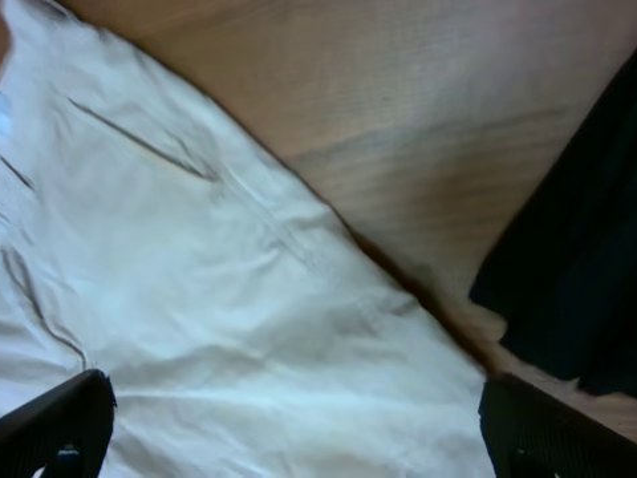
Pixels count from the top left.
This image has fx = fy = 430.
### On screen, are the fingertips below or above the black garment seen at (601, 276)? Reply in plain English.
In the photo, the fingertips are below the black garment seen at (601, 276).

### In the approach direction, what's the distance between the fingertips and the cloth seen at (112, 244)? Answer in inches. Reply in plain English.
The forward distance from the fingertips along the gripper's axis to the cloth seen at (112, 244) is 10.4 in.

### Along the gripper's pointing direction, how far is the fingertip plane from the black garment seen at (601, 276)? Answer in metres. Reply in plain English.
The forward distance from the fingertips along the gripper's axis to the black garment seen at (601, 276) is 0.134 m.

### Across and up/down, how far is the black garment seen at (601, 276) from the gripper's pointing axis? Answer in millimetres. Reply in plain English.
Aligning the claw with the black garment seen at (601, 276) in the gripper frame takes 167 mm right and 46 mm down.

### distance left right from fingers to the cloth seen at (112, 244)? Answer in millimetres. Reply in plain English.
Lining my fingers up with the cloth seen at (112, 244) takes a sideways move of 161 mm left.

